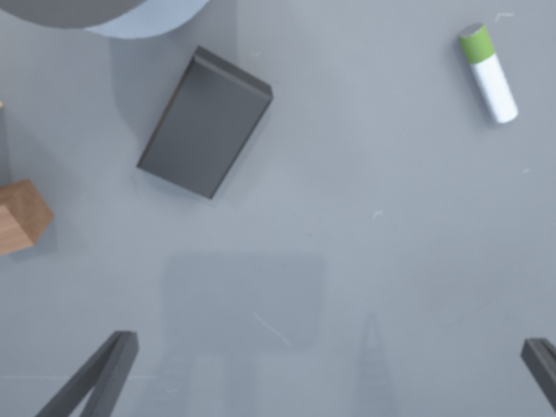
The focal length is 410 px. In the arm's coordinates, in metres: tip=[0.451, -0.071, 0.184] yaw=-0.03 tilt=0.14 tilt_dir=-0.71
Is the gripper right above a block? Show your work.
Block: at (205, 124)
Where the gripper would land: (285, 133)
Error right in the image ≈ -0.032 m
Error up in the image ≈ 0.012 m
Image right, in the arm's axes = (cos(yaw), sin(yaw)) = (cos(-0.03), sin(-0.03)) = (1.000, -0.030)
Image up, in the arm's axes = (-sin(yaw), cos(yaw)) = (0.030, 1.000)
Move = error right × image right + error up × image up = -0.032 × (1.000, -0.030) + 0.012 × (0.030, 1.000) = (-0.032, 0.013) m
Target = tip + move = (0.451, -0.071) + (-0.032, 0.013) = (0.419, -0.058) m
Length of the move = √((-0.032)² + 0.013²) = 0.035 m
Lined up (within 0.02 m)? 0.035 ≥ 0.02, so no
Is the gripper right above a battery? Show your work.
Battery: at (487, 72)
Where the gripper would land: (285, 133)
Error right in the image ≈ 0.080 m
Error up in the image ≈ 0.029 m
Image right, in the arm's axes = (cos(yaw), sin(yaw)) = (cos(-0.03), sin(-0.03)) = (1.000, -0.030)
Image up, in the arm's axes = (-sin(yaw), cos(yaw)) = (0.030, 1.000)
Move = error right × image right + error up × image up = 0.080 × (1.000, -0.030) + 0.029 × (0.030, 1.000) = (0.081, 0.027) m
Target = tip + move = (0.451, -0.071) + (0.081, 0.027) = (0.532, -0.044) m
Length of the move = √(0.081² + 0.027²) = 0.085 m
Lined up (within 0.02 m)? 0.085 ≥ 0.02, so no
